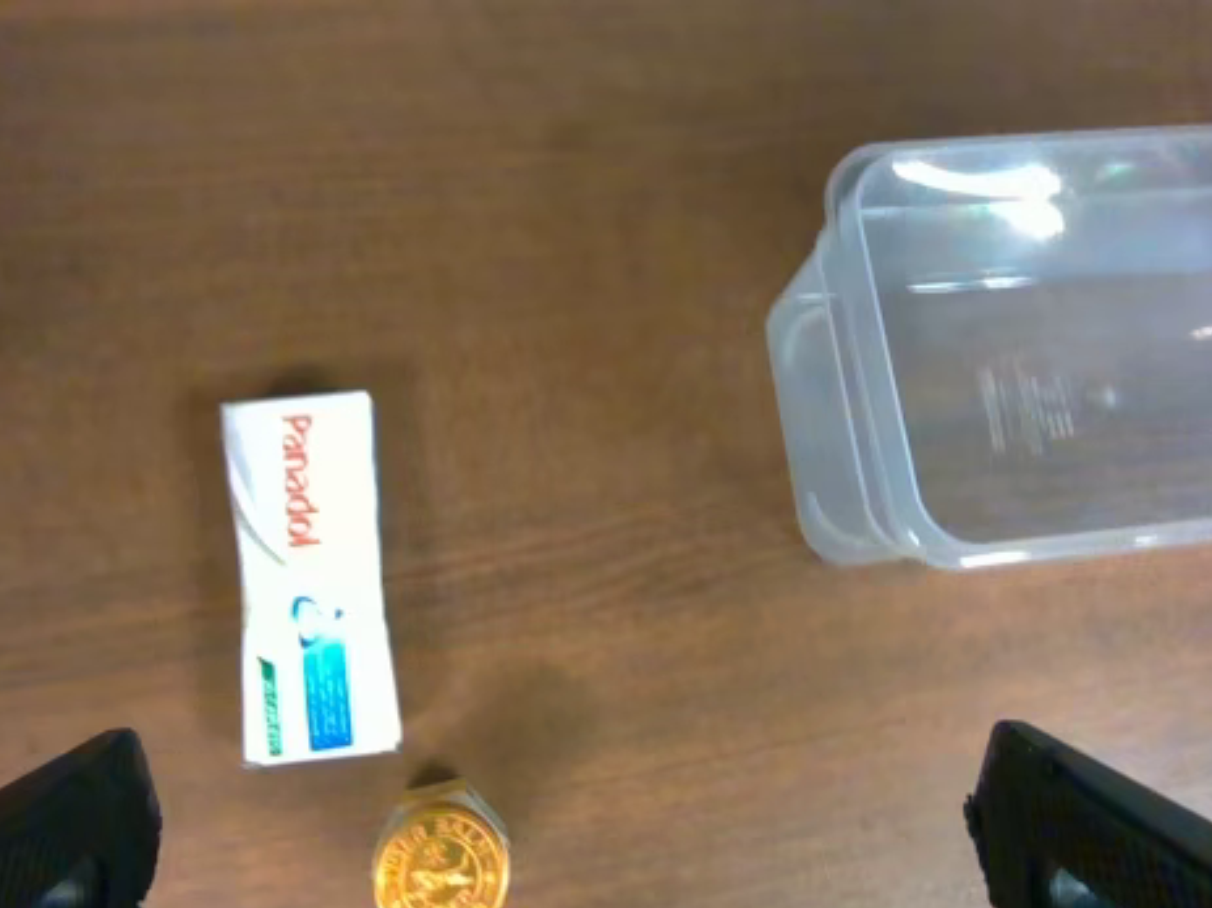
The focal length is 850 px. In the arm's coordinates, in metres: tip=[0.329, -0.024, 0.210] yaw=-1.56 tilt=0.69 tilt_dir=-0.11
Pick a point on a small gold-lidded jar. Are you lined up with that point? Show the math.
Small gold-lidded jar: at (441, 859)
Spot straight below the gripper: (506, 702)
Error right in the picture ≈ -0.019 m
Error up in the picture ≈ -0.044 m
Picture right, in the arm's axes = (cos(yaw), sin(yaw)) = (cos(-1.56), sin(-1.56)) = (0.011, -1.000)
Picture up, in the arm's axes = (-sin(yaw), cos(yaw)) = (1.000, 0.011)
Move = error right · picture right + error up · picture up = -0.019 · (0.011, -1.000) + (-0.044) · (1.000, 0.011) = (-0.044, 0.019) m
Goal = tip + move = (0.329, -0.024) + (-0.044, 0.019) = (0.285, -0.005) m
Length of the move = √((-0.044)² + 0.019²) = 0.048 m
Lined up (within 0.02 m)? 0.048 ≥ 0.02, so no
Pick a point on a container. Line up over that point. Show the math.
Container: at (1090, 317)
Spot straight below the gripper: (506, 702)
Error right in the picture ≈ 0.252 m
Error up in the picture ≈ 0.165 m
Picture right, in the arm's axes = (cos(yaw), sin(yaw)) = (cos(-1.56), sin(-1.56)) = (0.011, -1.000)
Picture up, in the arm's axes = (-sin(yaw), cos(yaw)) = (1.000, 0.011)
Move = error right · picture right + error up · picture up = 0.252 · (0.011, -1.000) + 0.165 · (1.000, 0.011) = (0.168, -0.250) m
Goal = tip + move = (0.329, -0.024) + (0.168, -0.250) = (0.497, -0.274) m
Length of the move = √(0.168² + (-0.250)²) = 0.301 m
Lined up to begin with (within 0.02 m)? 0.301 ≥ 0.02, so no
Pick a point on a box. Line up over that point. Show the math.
Box: at (318, 679)
Spot straight below the gripper: (506, 702)
Error right in the picture ≈ -0.062 m
Error up in the picture ≈ 0.008 m
Picture right, in the arm's axes = (cos(yaw), sin(yaw)) = (cos(-1.56), sin(-1.56)) = (0.011, -1.000)
Picture up, in the arm's axes = (-sin(yaw), cos(yaw)) = (1.000, 0.011)
Move = error right · picture right + error up · picture up = -0.062 · (0.011, -1.000) + 0.008 · (1.000, 0.011) = (0.007, 0.062) m
Goal = tip + move = (0.329, -0.024) + (0.007, 0.062) = (0.336, 0.038) m
Length of the move = √(0.007² + 0.062²) = 0.062 m
Lined up to begin with (within 0.02 m)? 0.062 ≥ 0.02, so no
